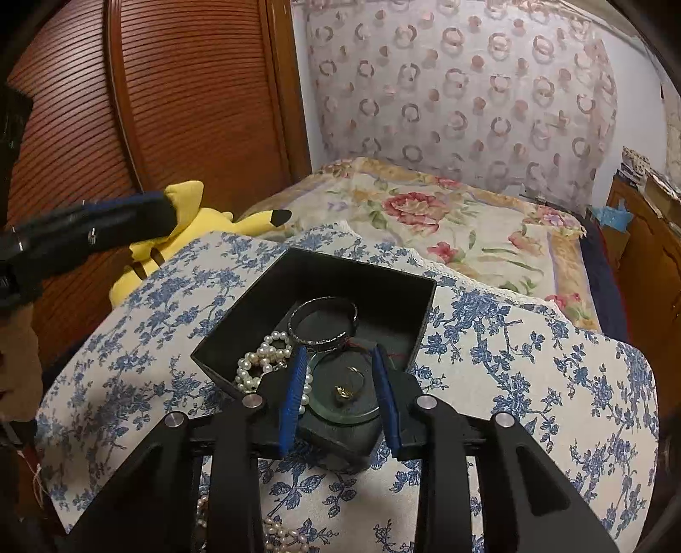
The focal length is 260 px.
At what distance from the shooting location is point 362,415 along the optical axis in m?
0.166

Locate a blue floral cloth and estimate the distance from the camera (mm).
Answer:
[532, 383], 161 mm

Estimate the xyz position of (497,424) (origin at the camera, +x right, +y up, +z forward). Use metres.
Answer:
(0.049, -0.042, 0.062)

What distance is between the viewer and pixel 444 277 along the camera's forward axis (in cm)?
64.0

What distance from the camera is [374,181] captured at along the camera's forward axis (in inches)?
45.09

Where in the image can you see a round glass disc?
(345,411)

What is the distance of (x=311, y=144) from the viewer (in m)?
2.011

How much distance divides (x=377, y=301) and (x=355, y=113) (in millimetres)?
2027

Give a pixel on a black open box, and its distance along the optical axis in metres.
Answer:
(341, 272), 0.215 metres

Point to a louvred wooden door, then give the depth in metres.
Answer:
(192, 106), 0.647 metres

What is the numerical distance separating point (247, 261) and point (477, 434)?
1.017 feet

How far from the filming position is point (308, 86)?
5.477 ft

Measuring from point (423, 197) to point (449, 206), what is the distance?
12.8 centimetres

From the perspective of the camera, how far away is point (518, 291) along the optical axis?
593 millimetres

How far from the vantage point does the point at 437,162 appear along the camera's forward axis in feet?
5.545

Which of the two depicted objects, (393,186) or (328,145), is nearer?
(393,186)

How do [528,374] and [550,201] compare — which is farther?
[550,201]

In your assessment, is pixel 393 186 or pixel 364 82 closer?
pixel 393 186

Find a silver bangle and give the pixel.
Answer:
[324,319]

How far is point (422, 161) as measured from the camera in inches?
68.65

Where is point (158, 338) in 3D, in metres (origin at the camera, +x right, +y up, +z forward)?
(-0.200, -0.057, 0.237)

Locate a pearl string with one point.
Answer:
[264, 362]

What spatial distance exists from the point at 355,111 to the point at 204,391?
2.105 m
